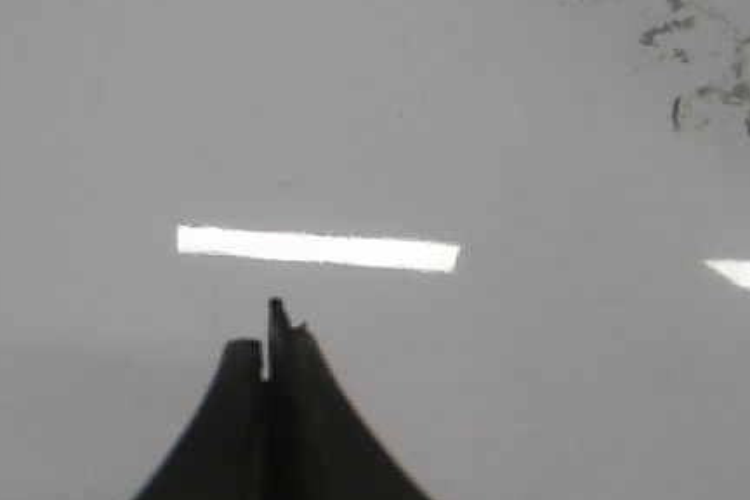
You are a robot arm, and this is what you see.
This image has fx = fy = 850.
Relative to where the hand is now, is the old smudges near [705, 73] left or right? Easy: right.
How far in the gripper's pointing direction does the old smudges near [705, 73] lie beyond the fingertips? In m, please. 0.242 metres along the approach axis.
